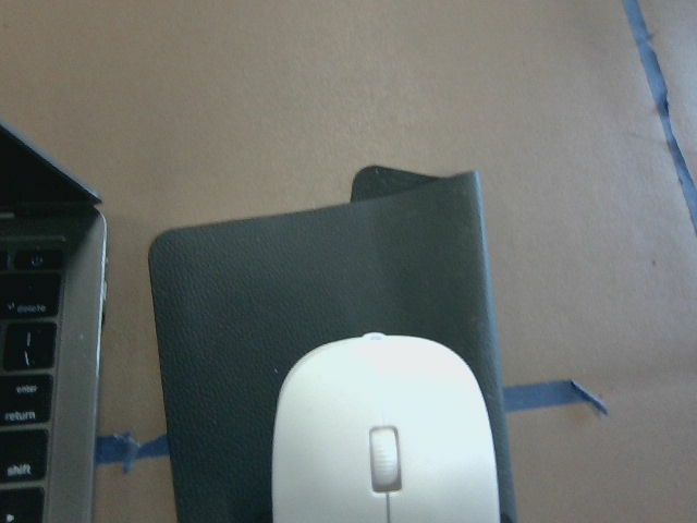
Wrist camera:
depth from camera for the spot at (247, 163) 22.9 cm
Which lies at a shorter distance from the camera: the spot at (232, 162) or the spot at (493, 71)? the spot at (232, 162)
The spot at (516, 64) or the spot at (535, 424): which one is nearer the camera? the spot at (535, 424)
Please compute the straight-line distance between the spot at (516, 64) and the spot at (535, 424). 18.0 cm
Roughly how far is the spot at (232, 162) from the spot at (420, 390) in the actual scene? 14.4 cm
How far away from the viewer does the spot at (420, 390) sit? 13.1 cm
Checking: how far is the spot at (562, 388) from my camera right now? 21.7 cm
